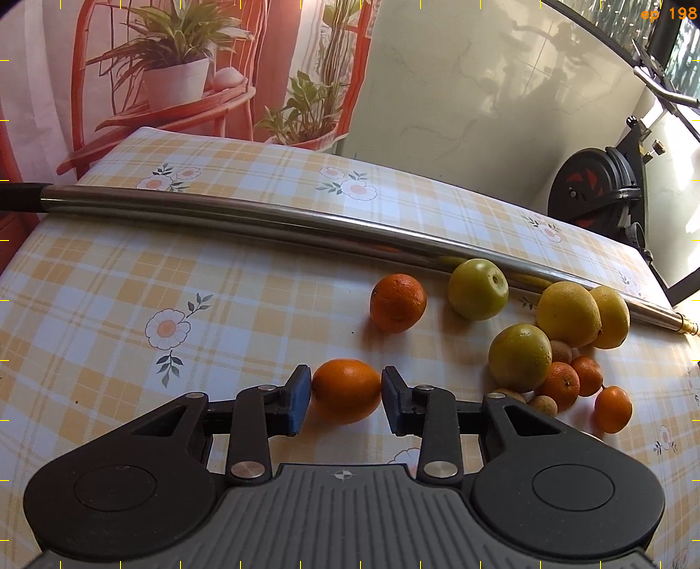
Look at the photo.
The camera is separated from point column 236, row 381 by 180 millimeters.
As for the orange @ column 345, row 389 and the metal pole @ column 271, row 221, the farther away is the metal pole.
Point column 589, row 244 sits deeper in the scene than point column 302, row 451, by 236 millimeters.
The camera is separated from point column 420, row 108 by 1123 millimeters.
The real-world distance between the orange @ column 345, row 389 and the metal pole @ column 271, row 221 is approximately 153 millimeters.
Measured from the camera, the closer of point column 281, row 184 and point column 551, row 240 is point column 281, row 184.
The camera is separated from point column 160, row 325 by 189 millimeters.
